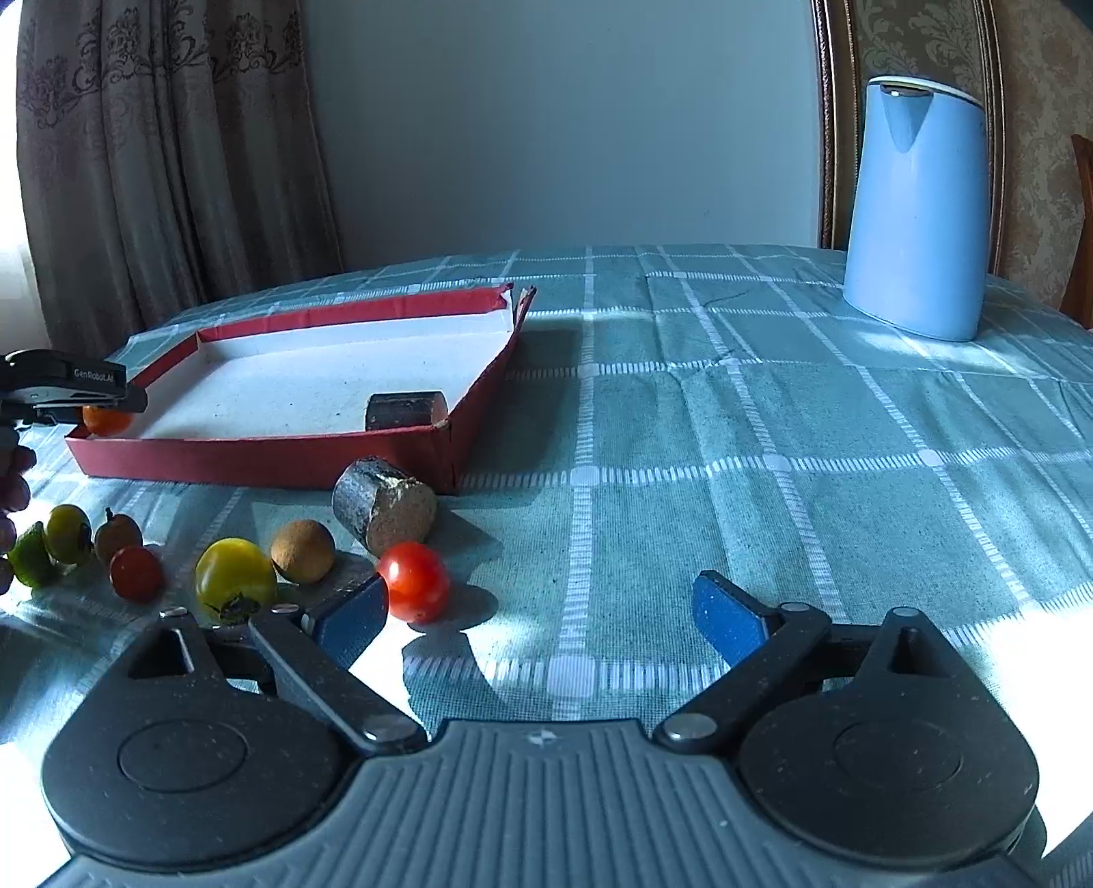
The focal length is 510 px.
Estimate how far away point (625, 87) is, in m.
0.857
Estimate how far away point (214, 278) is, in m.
0.912
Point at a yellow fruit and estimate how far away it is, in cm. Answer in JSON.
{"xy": [233, 574], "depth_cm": 15.6}
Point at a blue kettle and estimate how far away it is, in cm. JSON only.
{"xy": [920, 226], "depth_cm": 30.4}
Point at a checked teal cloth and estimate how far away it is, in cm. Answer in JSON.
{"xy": [696, 408], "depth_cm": 26.0}
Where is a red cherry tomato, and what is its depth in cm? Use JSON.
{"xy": [415, 574], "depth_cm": 15.5}
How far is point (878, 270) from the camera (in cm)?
35.6
